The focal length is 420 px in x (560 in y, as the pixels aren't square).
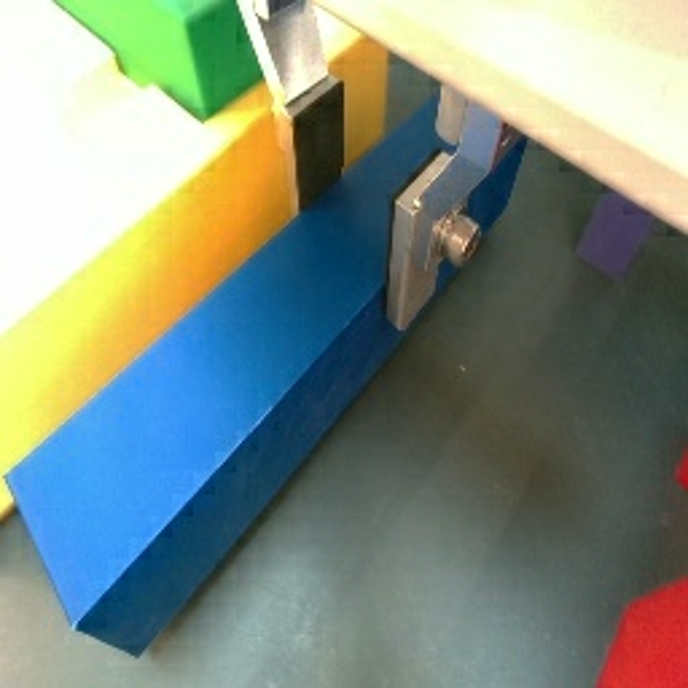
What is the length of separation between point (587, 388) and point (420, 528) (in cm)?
8.3

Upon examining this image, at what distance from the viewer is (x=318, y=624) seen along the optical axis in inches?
5.16

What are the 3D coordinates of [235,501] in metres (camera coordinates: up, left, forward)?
(-0.032, 0.028, 0.115)

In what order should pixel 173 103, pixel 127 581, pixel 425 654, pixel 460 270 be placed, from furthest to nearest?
pixel 460 270
pixel 173 103
pixel 425 654
pixel 127 581

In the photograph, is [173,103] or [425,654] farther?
[173,103]

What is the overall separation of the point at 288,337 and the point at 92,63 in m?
0.142

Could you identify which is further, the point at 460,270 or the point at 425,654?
the point at 460,270

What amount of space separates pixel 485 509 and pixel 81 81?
20.7 centimetres

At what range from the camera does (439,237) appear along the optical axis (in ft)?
0.379

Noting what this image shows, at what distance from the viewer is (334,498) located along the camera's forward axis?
5.86 inches

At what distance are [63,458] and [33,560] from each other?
0.064 m

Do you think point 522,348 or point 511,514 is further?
point 522,348

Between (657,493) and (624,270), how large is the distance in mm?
83

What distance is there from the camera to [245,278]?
0.128m

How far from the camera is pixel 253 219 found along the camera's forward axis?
0.179 metres

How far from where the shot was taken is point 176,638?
130 millimetres

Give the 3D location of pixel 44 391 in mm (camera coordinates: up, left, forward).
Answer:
(-12, 96, 136)

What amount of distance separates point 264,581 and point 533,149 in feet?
0.719

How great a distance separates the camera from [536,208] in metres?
0.214

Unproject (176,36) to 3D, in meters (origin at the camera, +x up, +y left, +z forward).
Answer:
(0.080, 0.056, 0.145)

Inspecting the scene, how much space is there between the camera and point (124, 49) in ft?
0.585

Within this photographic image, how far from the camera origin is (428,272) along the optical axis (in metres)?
0.124

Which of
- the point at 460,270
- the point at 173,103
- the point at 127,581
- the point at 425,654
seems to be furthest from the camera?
the point at 460,270
